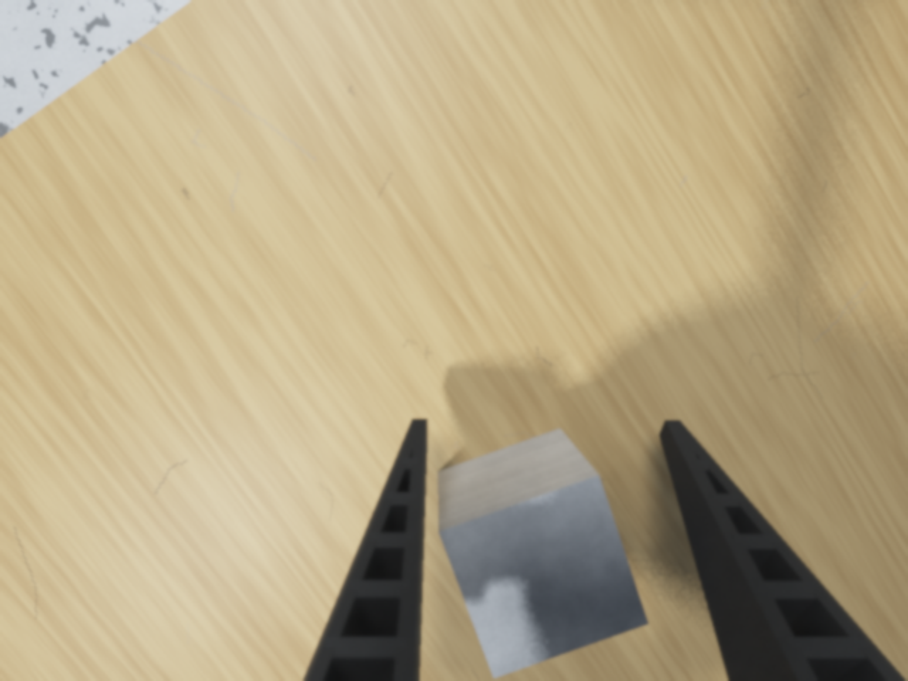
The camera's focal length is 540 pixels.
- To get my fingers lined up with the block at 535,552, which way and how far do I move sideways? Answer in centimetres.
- left 0.5 cm
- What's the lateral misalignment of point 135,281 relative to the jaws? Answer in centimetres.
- left 11.8 cm
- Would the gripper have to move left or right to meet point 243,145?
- left
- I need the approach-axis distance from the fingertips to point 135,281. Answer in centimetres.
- 3.7 cm
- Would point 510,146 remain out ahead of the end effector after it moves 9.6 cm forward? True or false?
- false
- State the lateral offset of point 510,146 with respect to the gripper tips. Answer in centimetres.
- left 0.8 cm
